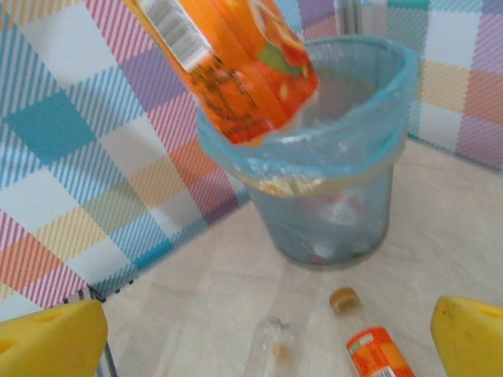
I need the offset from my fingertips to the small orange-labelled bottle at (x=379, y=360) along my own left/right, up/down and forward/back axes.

12.9 centimeters right, then 25.8 centimeters down, then 17.7 centimeters forward

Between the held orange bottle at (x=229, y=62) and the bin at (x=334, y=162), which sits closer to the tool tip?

the held orange bottle

